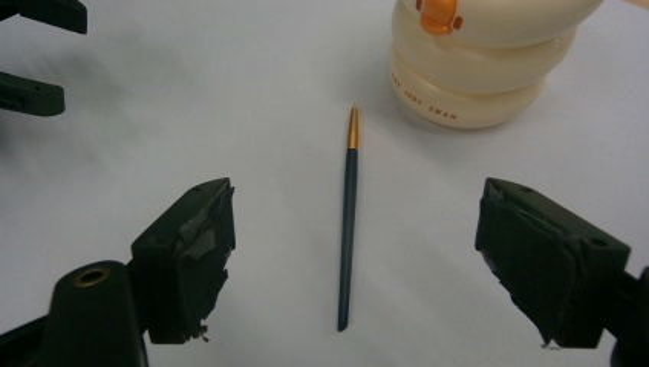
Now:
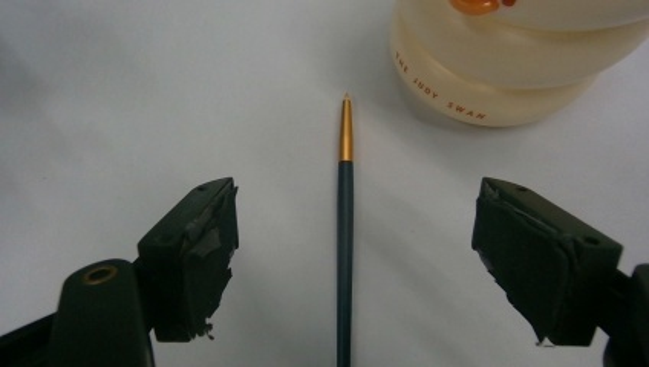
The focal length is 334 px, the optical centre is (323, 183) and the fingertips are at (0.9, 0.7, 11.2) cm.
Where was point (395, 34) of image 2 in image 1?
[392, 60]
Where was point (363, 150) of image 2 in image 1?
[366, 146]
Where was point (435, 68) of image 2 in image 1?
[417, 80]
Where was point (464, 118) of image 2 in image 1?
[443, 120]
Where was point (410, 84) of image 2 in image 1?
[402, 96]
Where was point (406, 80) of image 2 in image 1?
[399, 93]
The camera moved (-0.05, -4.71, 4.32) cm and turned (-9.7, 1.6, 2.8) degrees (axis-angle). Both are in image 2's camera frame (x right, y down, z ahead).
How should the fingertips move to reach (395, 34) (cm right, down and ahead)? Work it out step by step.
Match in image 1: (392, 60)
Lens distortion: small
Corrected for the turn = (392, 60) rotated by (9.7, -1.6, -2.8) degrees = (380, -12)
Disparity in y = -12 - 34 = -46 px
Pixels from centre = -12 - 183 = -195 px
Depth = (focal length * move down - pixels from centre * move ahead) / disparity = (334 * (-4.71) - (-195) * 4.32) / (-46) = (-1573.14 - (-842.4)) / (-46) = -730.74 / (-46) = 15.9 cm
Right of the camera = (x - centre x) * depth / focal length = (395 - 323) * 15.9 / 334 = 3.4 cm
Down from the camera = (y - centre y) * depth / focal length = (34 - 183) * 15.9 / 334 = -7.1 cm
From the fingertips = (right, down, depth) - fingertips = (3.4, -7.1, 15.9) - (0.9, 0.7, 11.2) = (2.5, -7.8, 4.7) cm
Between the fingers? no
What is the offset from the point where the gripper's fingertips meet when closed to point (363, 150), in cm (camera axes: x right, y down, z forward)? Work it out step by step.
Match in image 1: (366, 146)
Lens distortion: small
Corrected for the turn = (366, 146) rotated by (9.7, -1.6, -2.8) degrees = (355, 85)
Disparity in y = 85 - 150 = -65 px
Pixels from centre = 85 - 183 = -98 px
Depth = (focal length * move down - pixels from centre * move ahead) / disparity = (334 * (-4.71) - (-98) * 4.32) / (-65) = (-1573.14 - (-423.36)) / (-65) = -1149.78 / (-65) = 17.7 cm
Right of the camera = (x - centre x) * depth / focal length = (363 - 323) * 17.7 / 334 = 2.1 cm
Down from the camera = (y - centre y) * depth / focal length = (150 - 183) * 17.7 / 334 = -1.7 cm
From the fingertips = (right, down, depth) - fingertips = (2.1, -1.7, 17.7) - (0.9, 0.7, 11.2) = (1.2, -2.4, 6.5) cm
Between the fingers? no
